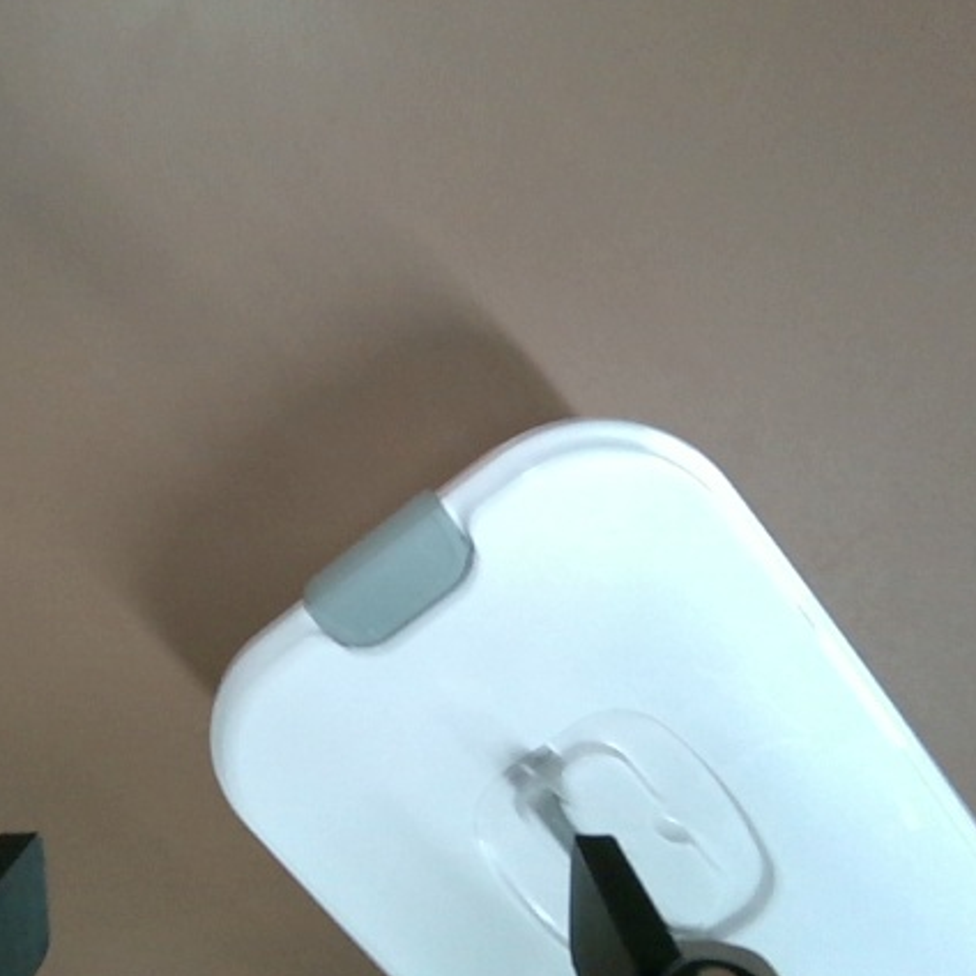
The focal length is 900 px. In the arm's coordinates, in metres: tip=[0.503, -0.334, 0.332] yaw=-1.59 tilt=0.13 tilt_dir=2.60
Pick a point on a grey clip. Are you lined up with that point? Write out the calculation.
Grey clip: at (390, 572)
Going straight down, the gripper lands at: (370, 621)
Error right in the image: about 0.008 m
Error up in the image: about 0.020 m
Image right, in the arm's axes = (cos(yaw), sin(yaw)) = (cos(-1.59), sin(-1.59)) = (-0.019, -1.000)
Image up, in the arm's axes = (-sin(yaw), cos(yaw)) = (1.000, -0.019)
Move = error right * image right + error up * image up = 0.008 * (-0.019, -1.000) + 0.020 * (1.000, -0.019) = (0.020, -0.008) m
Goal = tip + move = (0.503, -0.334) + (0.020, -0.008) = (0.523, -0.342) m
Distance to move = sqrt(0.020^2 + (-0.008)^2) = 0.022 m
Lined up (within 0.02 m)? 0.022 >= 0.02, so no
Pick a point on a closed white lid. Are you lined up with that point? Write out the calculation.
Closed white lid: at (634, 684)
Going straight down, the gripper lands at: (370, 621)
Error right in the image: about 0.104 m
Error up in the image: about -0.029 m
Image right, in the arm's axes = (cos(yaw), sin(yaw)) = (cos(-1.59), sin(-1.59)) = (-0.019, -1.000)
Image up, in the arm's axes = (-sin(yaw), cos(yaw)) = (1.000, -0.019)
Move = error right * image right + error up * image up = 0.104 * (-0.019, -1.000) + (-0.029) * (1.000, -0.019) = (-0.031, -0.103) m
Goal = tip + move = (0.503, -0.334) + (-0.031, -0.103) = (0.472, -0.437) m
Distance to move = sqrt((-0.031)^2 + (-0.103)^2) = 0.108 m
Lined up (within 0.02 m)? 0.108 >= 0.02, so no
